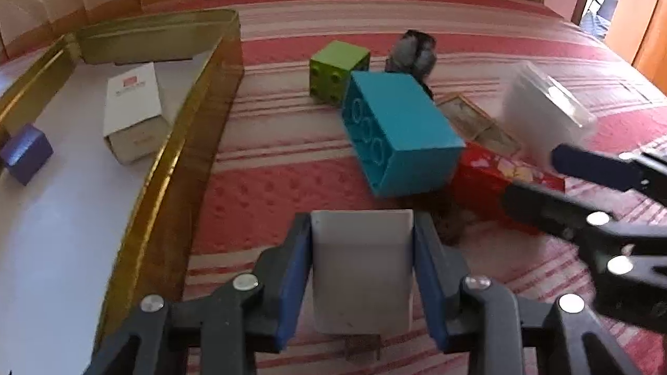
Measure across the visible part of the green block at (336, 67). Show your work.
Actual span ≈ 4.8 cm
Edge pixels: (314, 96), (354, 45)
Apparent span = √((354 − 314)² + (96 − 45)²) = 65 px
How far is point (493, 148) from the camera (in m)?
0.185
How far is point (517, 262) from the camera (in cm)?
14.6
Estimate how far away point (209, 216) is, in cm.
14.9
